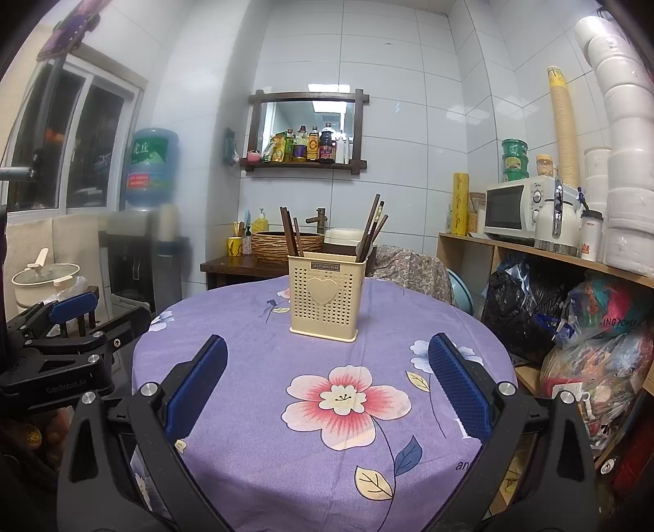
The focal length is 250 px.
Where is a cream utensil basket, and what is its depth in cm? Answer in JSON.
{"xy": [325, 281], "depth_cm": 44.8}
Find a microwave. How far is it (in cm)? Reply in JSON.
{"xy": [514, 204], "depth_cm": 81.6}
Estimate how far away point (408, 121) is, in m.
1.370
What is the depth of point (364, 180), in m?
1.453
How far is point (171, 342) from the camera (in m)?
0.381
